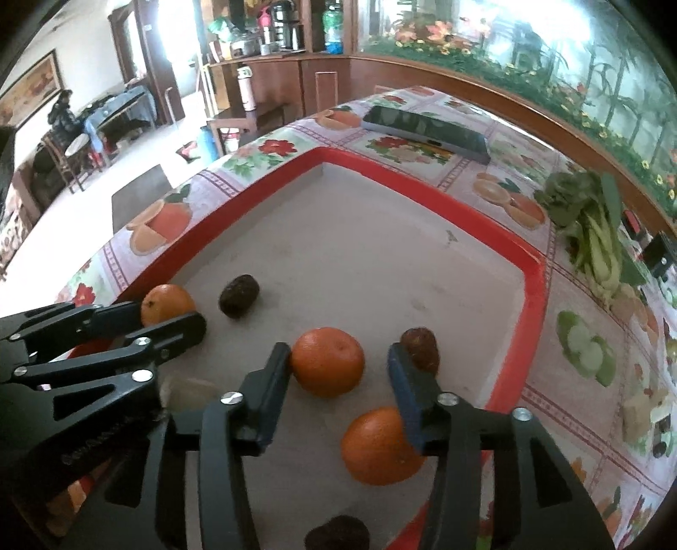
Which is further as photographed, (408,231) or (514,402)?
(408,231)

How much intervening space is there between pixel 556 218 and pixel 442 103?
30.0cm

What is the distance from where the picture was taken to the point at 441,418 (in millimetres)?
70

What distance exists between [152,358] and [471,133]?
398 millimetres

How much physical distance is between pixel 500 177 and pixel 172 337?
32.9 cm

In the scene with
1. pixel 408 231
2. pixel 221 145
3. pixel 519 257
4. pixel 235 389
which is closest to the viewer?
pixel 235 389

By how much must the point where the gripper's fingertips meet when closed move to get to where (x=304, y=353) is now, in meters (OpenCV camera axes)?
(-0.015, -0.006, -0.022)

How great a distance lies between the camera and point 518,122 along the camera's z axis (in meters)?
0.690

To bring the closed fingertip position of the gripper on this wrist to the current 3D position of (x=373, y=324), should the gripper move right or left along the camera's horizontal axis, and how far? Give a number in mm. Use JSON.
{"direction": "right", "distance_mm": 20}

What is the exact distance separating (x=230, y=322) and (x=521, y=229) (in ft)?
0.806

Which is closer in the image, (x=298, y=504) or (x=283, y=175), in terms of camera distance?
(x=298, y=504)

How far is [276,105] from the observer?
43.28 inches

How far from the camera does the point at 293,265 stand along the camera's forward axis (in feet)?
0.542

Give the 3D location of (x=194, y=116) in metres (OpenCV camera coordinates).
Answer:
(-1.727, -2.008, 2.340)

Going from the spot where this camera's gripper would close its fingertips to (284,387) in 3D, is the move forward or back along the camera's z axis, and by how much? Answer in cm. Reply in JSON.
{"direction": "back", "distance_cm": 3.2}

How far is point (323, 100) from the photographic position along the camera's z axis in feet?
3.603

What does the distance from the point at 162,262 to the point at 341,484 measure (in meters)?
0.164

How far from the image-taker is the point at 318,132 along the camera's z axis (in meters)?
0.266

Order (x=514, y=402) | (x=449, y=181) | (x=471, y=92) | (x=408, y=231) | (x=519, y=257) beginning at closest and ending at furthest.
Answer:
1. (x=514, y=402)
2. (x=519, y=257)
3. (x=408, y=231)
4. (x=449, y=181)
5. (x=471, y=92)

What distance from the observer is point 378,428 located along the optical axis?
90 mm

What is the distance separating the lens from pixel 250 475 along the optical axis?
0.097 m

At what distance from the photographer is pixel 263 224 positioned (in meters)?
0.186

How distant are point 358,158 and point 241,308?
0.142m

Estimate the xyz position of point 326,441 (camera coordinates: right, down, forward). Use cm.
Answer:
(-0.5, 7.7, 10.9)

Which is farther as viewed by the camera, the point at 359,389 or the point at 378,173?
the point at 378,173

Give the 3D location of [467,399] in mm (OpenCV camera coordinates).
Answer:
(70, 63, 117)

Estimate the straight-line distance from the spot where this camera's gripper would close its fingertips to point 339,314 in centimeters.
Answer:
2.5
